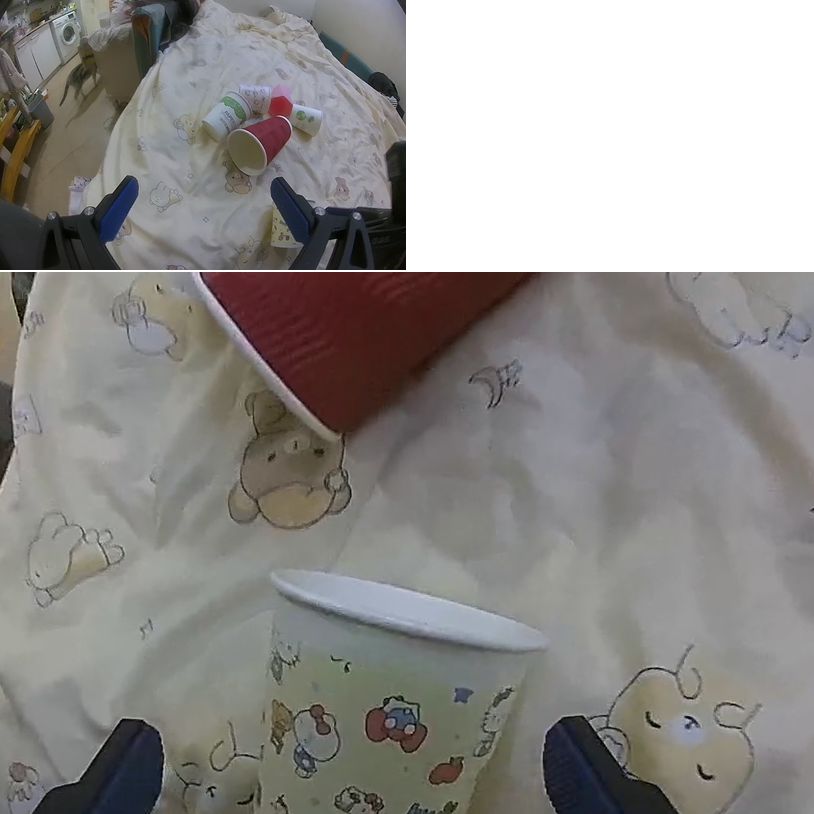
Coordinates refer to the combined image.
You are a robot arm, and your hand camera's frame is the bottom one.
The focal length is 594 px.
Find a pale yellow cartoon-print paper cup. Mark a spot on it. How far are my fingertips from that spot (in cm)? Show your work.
Where the fingertips would meet: at (357, 735), depth ≈ 12.9 cm
Pale yellow cartoon-print paper cup: at (387, 749), depth ≈ 12.0 cm
Ahead = object depth − fingertip depth = 12.0 − 12.9 = -0.9 cm
Right of the fingertips ≈ 0.6 cm
Down from the fingertips ≈ 0.1 cm
Distance = √(ahead² + right² + down²) = √((-0.9)² + 0.6² + 0.1²) = 1.1 cm
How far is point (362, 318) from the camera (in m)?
0.173
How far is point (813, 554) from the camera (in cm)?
13.5
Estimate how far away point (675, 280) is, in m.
0.164
